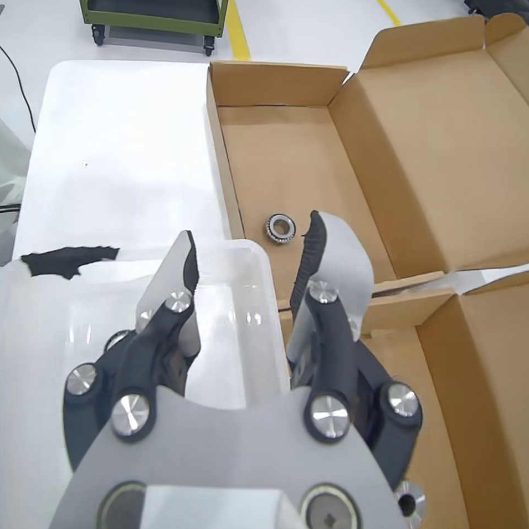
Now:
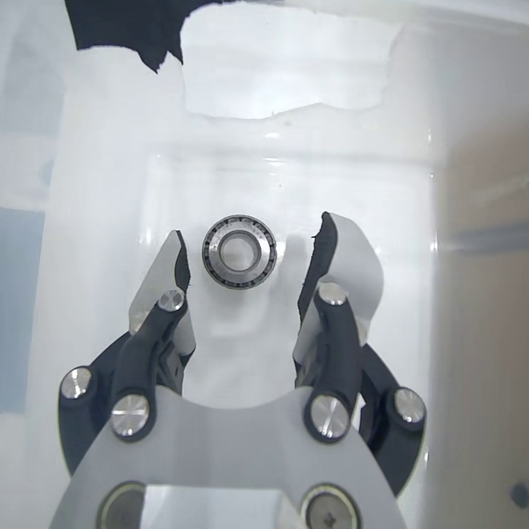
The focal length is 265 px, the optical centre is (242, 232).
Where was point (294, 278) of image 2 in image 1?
hidden
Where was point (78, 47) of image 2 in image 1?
[32, 276]
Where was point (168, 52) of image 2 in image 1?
[74, 274]
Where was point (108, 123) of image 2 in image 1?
[40, 285]
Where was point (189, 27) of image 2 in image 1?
[81, 267]
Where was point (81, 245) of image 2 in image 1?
[24, 364]
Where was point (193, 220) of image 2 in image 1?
[96, 337]
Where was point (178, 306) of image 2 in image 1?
on the gripper
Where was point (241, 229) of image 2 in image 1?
[125, 337]
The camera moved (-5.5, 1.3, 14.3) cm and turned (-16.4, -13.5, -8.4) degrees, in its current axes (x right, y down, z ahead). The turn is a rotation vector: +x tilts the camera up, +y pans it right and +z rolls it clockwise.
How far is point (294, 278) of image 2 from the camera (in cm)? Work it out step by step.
Same point in image 1: hidden, so can't triangulate
Depth ≈ 14.6 cm
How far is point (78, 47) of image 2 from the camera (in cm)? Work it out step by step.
Same point in image 1: (32, 276)
Lens distortion: too large to triangulate
Depth ≈ 8.2 cm
